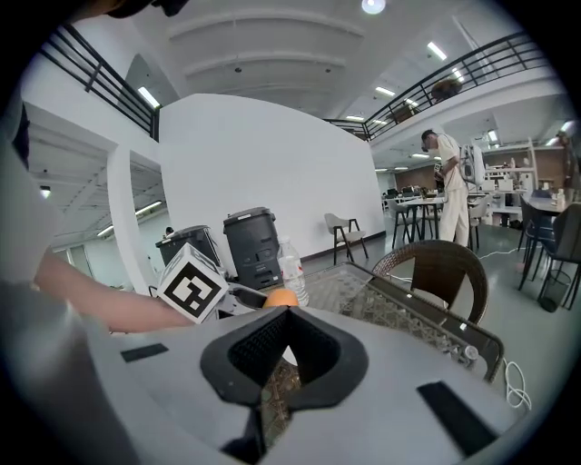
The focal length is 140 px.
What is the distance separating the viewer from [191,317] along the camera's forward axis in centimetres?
13.0

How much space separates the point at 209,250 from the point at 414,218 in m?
2.713

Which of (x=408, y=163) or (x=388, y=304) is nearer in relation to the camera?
(x=388, y=304)

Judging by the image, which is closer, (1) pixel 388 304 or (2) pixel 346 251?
(1) pixel 388 304

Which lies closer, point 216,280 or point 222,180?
point 216,280

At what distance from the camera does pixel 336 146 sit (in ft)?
7.033

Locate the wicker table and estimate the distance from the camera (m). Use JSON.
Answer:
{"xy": [400, 312], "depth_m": 0.273}

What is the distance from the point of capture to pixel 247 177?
6.243 ft

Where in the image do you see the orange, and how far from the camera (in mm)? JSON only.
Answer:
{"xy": [281, 297], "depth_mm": 244}

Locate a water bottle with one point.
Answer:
[293,269]

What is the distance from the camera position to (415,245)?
1.869 feet

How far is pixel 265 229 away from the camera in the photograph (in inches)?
55.22

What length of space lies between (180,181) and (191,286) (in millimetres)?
2390

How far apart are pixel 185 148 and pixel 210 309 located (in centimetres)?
259.6

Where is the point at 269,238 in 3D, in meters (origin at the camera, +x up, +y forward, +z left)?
(-0.017, 1.420, 0.227)

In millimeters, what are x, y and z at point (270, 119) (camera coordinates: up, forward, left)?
(1916, 1830, 325)

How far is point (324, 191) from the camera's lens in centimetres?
220.3

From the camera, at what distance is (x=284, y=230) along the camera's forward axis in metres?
2.144

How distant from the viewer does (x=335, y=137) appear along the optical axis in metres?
2.116

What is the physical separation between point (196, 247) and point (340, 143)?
2.790 meters
